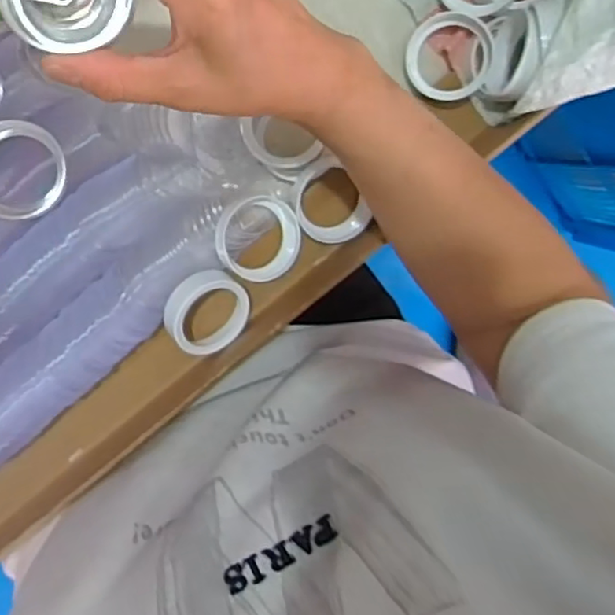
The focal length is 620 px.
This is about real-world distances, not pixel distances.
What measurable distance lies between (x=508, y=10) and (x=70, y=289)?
1.079ft

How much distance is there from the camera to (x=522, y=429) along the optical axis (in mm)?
307

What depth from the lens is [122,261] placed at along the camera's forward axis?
366 millimetres

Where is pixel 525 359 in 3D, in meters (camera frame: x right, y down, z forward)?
(0.109, 0.025, 0.327)

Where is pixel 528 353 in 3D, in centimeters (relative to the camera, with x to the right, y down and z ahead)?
(10.9, 2.2, 32.5)

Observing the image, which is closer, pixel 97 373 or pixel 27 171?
pixel 27 171

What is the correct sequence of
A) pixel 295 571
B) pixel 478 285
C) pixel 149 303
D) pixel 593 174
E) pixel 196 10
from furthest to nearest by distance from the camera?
pixel 593 174, pixel 149 303, pixel 478 285, pixel 295 571, pixel 196 10

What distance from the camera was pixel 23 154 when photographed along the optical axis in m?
0.338

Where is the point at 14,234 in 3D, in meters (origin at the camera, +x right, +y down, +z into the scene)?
(-0.173, -0.043, 0.352)

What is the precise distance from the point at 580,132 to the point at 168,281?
3.072ft

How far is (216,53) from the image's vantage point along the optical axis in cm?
23.0

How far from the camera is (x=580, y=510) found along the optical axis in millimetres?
262

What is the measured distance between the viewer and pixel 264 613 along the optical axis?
264 millimetres

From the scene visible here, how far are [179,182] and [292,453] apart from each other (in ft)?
0.568

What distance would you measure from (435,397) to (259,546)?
13.6cm

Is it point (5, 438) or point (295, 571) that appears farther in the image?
point (5, 438)

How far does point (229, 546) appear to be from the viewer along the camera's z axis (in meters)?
0.289

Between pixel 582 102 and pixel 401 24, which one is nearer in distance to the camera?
pixel 401 24

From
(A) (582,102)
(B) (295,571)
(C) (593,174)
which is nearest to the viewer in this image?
(B) (295,571)

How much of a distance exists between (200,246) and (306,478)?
15.5cm

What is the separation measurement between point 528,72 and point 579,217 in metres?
1.030

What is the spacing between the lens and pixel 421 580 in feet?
0.803

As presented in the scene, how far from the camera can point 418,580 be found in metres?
0.245
